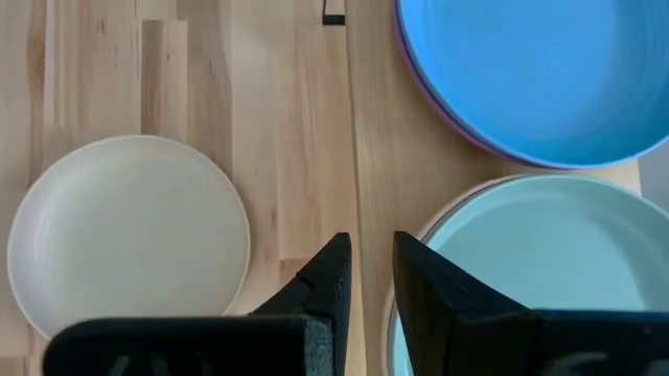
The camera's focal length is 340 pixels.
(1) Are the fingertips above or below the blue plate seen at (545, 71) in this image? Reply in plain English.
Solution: In the image, the fingertips are below the blue plate seen at (545, 71).
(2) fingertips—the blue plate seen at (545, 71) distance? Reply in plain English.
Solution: Distance from the fingertips to the blue plate seen at (545, 71): 181 millimeters.
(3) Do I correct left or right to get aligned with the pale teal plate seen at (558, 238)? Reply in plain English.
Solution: Relative to my fingers, the pale teal plate seen at (558, 238) is on my right.
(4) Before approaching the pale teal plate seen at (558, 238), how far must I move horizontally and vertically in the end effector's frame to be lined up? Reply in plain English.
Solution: The alignment correction needed for the pale teal plate seen at (558, 238) in the gripper frame is 118 millimeters to the right and 42 millimeters down.
